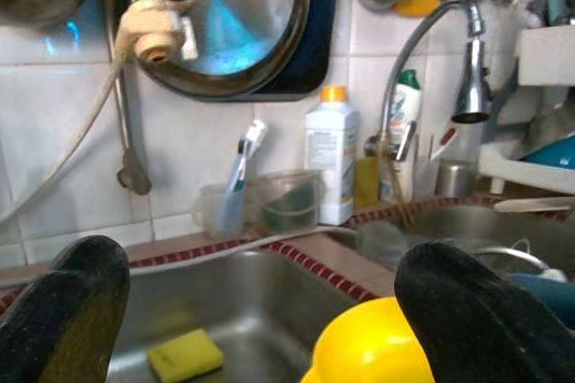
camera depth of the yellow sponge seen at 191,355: 24.6 in
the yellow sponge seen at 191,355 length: 3.7 in
